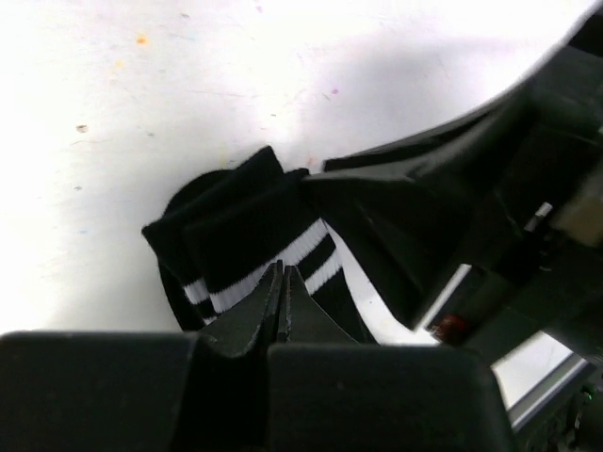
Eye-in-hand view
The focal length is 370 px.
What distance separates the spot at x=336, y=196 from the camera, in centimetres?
About 14.9 cm.
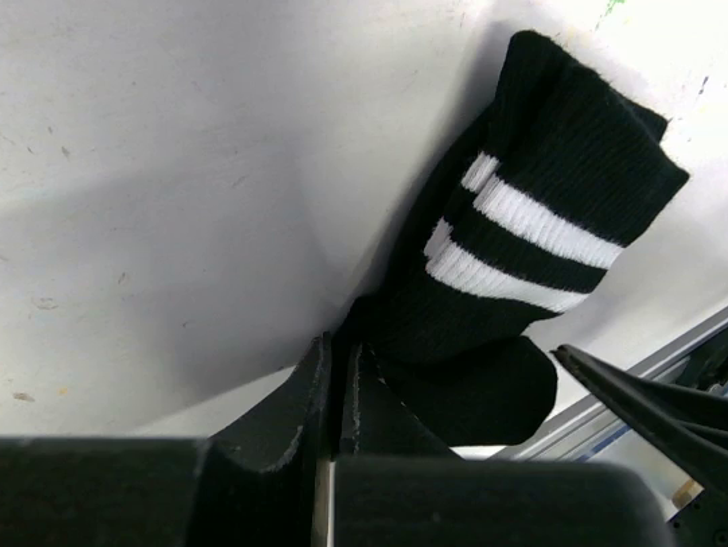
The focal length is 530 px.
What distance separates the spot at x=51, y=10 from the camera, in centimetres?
About 7.8 cm.
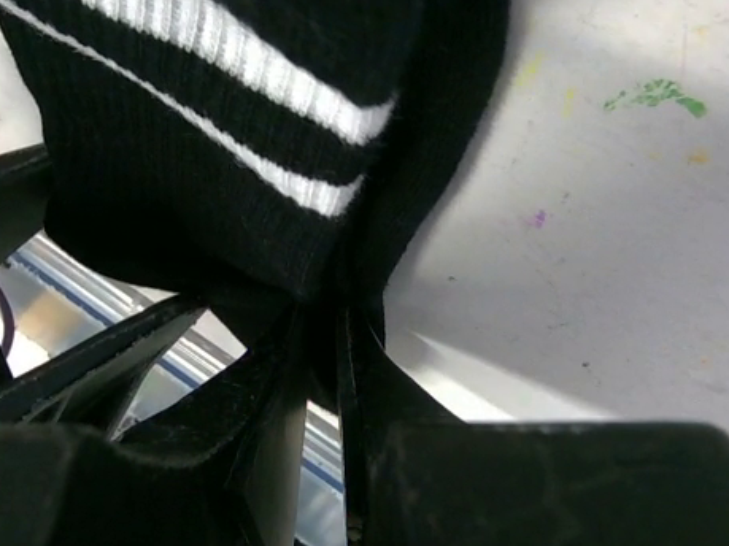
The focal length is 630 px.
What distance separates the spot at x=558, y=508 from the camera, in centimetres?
About 3.2 cm.
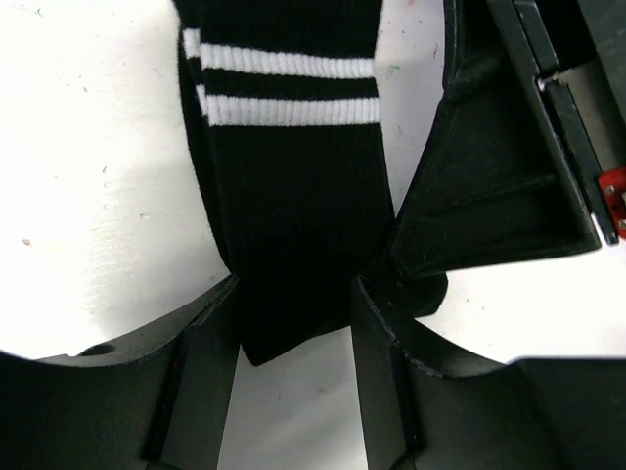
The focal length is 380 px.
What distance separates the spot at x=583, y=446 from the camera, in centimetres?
About 2.9 cm.
